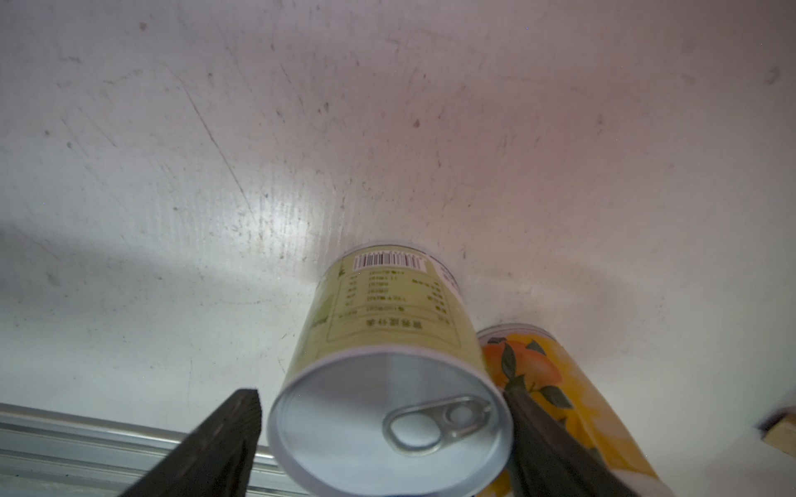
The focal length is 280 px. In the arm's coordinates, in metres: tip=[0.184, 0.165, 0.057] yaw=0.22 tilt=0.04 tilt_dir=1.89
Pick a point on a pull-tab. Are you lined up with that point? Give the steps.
Pull-tab: pixel (435, 424)
Where the gripper would land: (388, 406)
Gap right in the picture ≈ 0.013 m
Gap up in the picture ≈ 0.009 m (measured in the arm's xy plane; from this camera angle, the point appears below the landing spot)
Picture right, in the arm's axes = (cos(yaw), sin(yaw)) = (cos(0.22), sin(0.22)) = (0.976, 0.218)
Picture up, in the arm's axes = (-sin(yaw), cos(yaw)) = (-0.218, 0.976)
Move = gap right · picture right + gap up · picture up = 0.013 · (0.976, 0.218) + 0.009 · (-0.218, 0.976) = (0.011, 0.012) m
Goal = tip + move = (0.184, 0.165) + (0.011, 0.012) = (0.195, 0.177) m
Distance to move = √(0.011² + 0.012²) = 0.016 m
Lined up (within 0.02 m)? 0.016 < 0.02, so yes
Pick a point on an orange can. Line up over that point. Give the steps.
Orange can: pixel (560, 387)
Where the gripper would land: (388, 406)
Gap right in the picture ≈ 0.070 m
Gap up in the picture ≈ -0.009 m (measured in the arm's xy plane; from this camera angle, the point appears above the landing spot)
Picture right, in the arm's axes = (cos(yaw), sin(yaw)) = (cos(0.22), sin(0.22)) = (0.976, 0.218)
Picture up, in the arm's axes = (-sin(yaw), cos(yaw)) = (-0.218, 0.976)
Move = gap right · picture right + gap up · picture up = 0.070 · (0.976, 0.218) + (-0.009) · (-0.218, 0.976) = (0.070, 0.006) m
Goal = tip + move = (0.184, 0.165) + (0.070, 0.006) = (0.254, 0.171) m
Distance to move = √(0.070² + 0.006²) = 0.070 m
Lined up before moving (within 0.02 m)? 0.070 ≥ 0.02, so no
